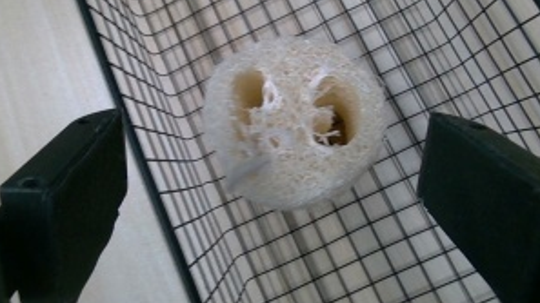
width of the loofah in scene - 58 millimeters
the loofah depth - 133 millimeters
